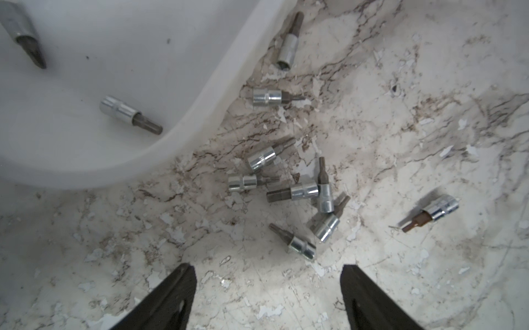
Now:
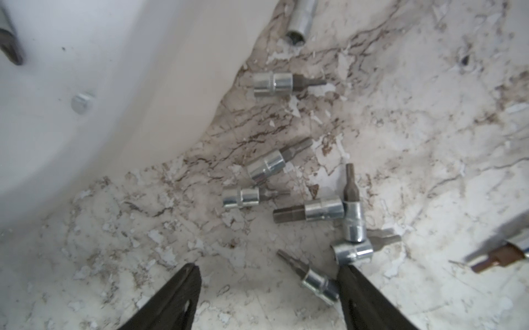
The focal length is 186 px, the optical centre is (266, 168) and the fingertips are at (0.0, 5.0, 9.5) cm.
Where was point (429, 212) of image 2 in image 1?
[375, 192]
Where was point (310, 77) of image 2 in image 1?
[293, 93]
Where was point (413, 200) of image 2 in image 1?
[364, 184]
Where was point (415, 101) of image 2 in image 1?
[364, 114]
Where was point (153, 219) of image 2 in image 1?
[165, 204]
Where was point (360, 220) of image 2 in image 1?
[329, 197]
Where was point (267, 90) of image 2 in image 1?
[264, 101]
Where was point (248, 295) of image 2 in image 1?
[245, 263]
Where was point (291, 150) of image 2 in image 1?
[280, 146]
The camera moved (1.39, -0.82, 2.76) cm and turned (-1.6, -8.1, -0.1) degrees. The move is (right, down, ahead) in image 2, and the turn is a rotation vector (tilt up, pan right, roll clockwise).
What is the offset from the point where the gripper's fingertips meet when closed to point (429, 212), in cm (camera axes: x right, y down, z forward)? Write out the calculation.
Match in image 1: (375, 192)
Lens distortion: small
Without the rotation = (375, 192) rotated by (1.6, 8.1, 0.1) degrees = (413, 189)
Shift in y = 189 - 212 = -23 px
Pixels from centre = 189 - 168 = 21 px
Depth = (focal length × move down - pixels from centre × move ahead) / shift = (186 × (-0.82) - 21 × 2.76) / (-23) = (-152.52 - 57.96) / (-23) = -210.48 / (-23) = 9.2 cm
Right of the camera = (x - centre x) × depth / focal length = (429 - 266) × 9.2 / 186 = 8.1 cm
Down from the camera = (y - centre y) × depth / focal length = (212 - 168) × 9.2 / 186 = 2.2 cm
From the fingertips = (right, down, depth) - fingertips = (8.1, 2.2, 9.2) - (0.0, 5.0, 9.5) = (8.1, -2.8, -0.3) cm
Is that point where the fingertips would close? no
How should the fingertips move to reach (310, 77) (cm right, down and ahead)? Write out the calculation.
Match in image 1: (293, 93)
Lens distortion: small
Without the rotation = (293, 93) rotated by (1.6, 8.1, 0.1) degrees = (321, 84)
Shift in x = 321 - 310 = 11 px
Pixels from centre = 321 - 266 = 55 px
Depth = (focal length × move right - pixels from centre × move ahead) / shift = (186 × 1.39 - 55 × 2.76) / 11 = (258.54 - 151.8) / 11 = 106.74 / 11 = 9.7 cm
Right of the camera ≈ 2.3 cm
Down from the camera ≈ -4.5 cm
From the fingertips = (right, down, depth) - fingertips = (2.3, -4.5, 9.7) - (0.0, 5.0, 9.5) = (2.3, -9.5, 0.2) cm
Is that point where the fingertips would close? no
